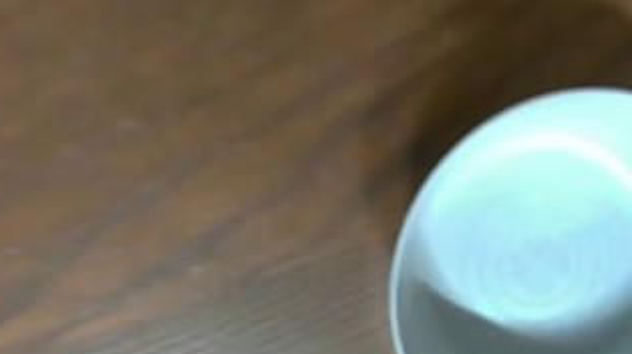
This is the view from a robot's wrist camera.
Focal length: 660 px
Q1. Give me the direct distance from the surface at column 288, row 180 to the surface at column 222, row 161. Report lengths in mm. Number only.
A1. 24

Q2. how far away is the surface at column 288, row 180 from the camera in this shot
Report lengths in mm. Number only.
A2. 233

Q3. What distance separates the surface at column 512, row 45 from the surface at column 17, row 11 in mm? Number only.
A3. 170

Q4. Estimate depth: the surface at column 17, row 11. Report lengths in mm. Number only.
A4. 228

Q5. Depth reading at the surface at column 59, row 330 in mm? Number only.
A5. 235

Q6. Determine whether the surface at column 222, row 161 is positioned at a distance of less than 300 mm from the camera.
A6. Yes.

Q7. How far away does the surface at column 33, row 216 sit from the point where this was shot in mm? Number only.
A7. 232

